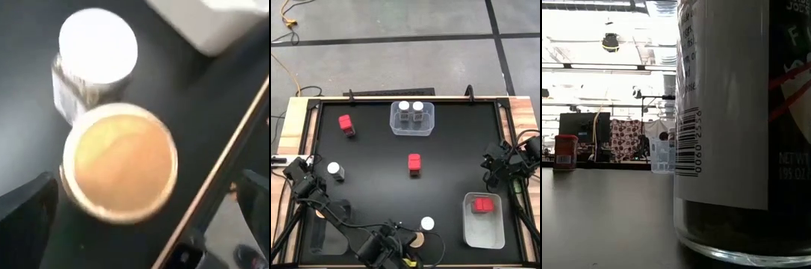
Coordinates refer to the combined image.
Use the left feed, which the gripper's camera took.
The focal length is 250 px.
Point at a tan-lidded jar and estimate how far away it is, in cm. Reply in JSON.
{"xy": [119, 161], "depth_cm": 13.1}
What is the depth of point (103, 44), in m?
0.145
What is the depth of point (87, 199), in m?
0.122
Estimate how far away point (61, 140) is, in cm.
23.2
